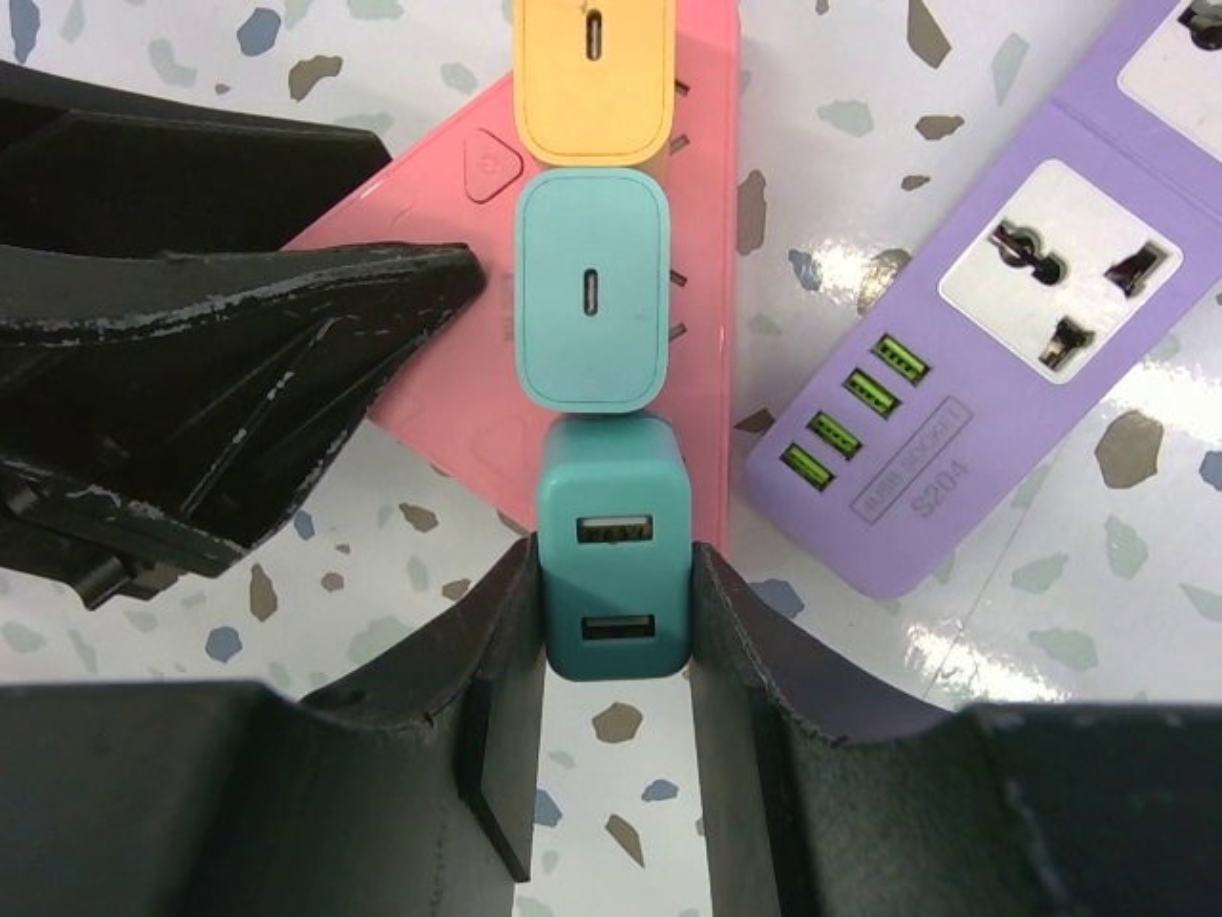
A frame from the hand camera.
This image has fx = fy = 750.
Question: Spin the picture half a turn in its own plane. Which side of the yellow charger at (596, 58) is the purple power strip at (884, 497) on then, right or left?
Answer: left

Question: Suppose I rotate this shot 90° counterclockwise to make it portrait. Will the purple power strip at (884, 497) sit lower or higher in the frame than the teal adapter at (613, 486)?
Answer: higher

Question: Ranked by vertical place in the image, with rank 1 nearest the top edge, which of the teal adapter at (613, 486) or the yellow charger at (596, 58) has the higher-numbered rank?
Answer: the teal adapter

